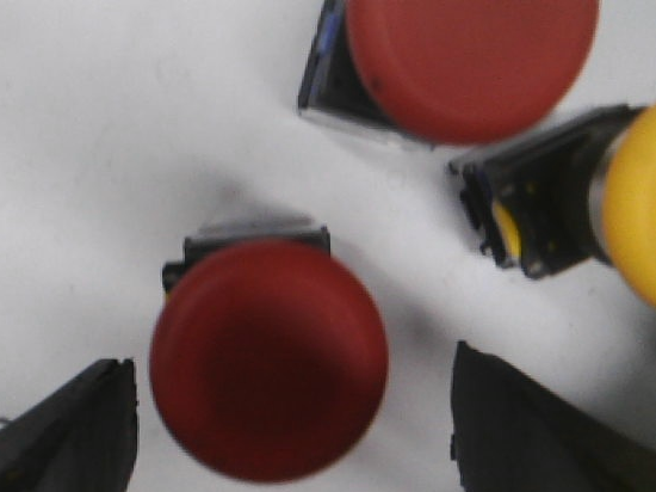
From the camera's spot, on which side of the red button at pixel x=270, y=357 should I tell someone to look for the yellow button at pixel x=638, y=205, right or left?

right

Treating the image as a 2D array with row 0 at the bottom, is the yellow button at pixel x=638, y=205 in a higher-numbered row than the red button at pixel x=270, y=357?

yes

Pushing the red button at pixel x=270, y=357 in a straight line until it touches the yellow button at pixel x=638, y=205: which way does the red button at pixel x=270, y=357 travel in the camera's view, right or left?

right

